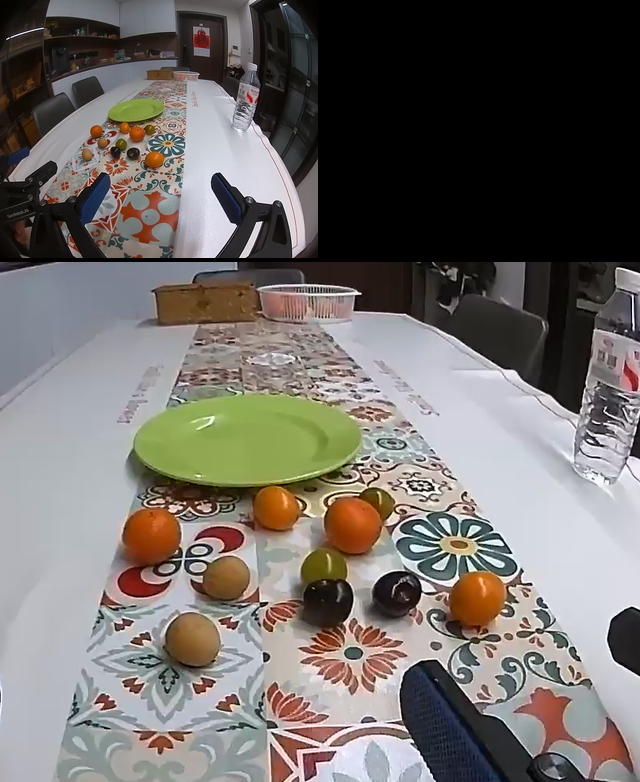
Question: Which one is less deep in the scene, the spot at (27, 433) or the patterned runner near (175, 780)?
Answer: patterned runner near (175, 780)

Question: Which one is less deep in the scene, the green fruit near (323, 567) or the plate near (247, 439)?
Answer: green fruit

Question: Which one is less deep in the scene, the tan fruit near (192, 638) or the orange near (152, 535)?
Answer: tan fruit

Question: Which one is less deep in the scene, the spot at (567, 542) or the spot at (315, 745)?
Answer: spot at (315, 745)

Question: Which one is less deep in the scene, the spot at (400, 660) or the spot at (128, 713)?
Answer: spot at (128, 713)

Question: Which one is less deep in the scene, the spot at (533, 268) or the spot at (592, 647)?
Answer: spot at (592, 647)

